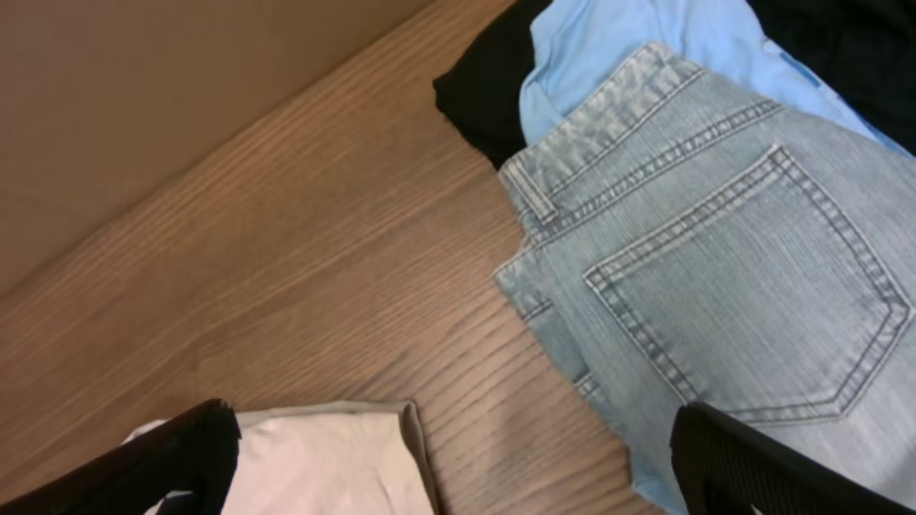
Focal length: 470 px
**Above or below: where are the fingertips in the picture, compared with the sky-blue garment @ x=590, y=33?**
below

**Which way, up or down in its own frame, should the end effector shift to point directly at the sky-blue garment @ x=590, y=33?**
up

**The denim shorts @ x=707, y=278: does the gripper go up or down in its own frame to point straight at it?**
down

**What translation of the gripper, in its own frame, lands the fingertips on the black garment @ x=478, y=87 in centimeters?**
right: 1.6 cm, up: 4.2 cm, forward: 29.1 cm

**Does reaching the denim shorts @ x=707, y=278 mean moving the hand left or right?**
right

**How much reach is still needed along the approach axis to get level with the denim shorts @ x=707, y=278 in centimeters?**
15.7 cm

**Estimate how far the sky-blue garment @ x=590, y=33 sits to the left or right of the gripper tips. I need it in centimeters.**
right: 9.1 cm

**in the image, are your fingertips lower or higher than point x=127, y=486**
higher

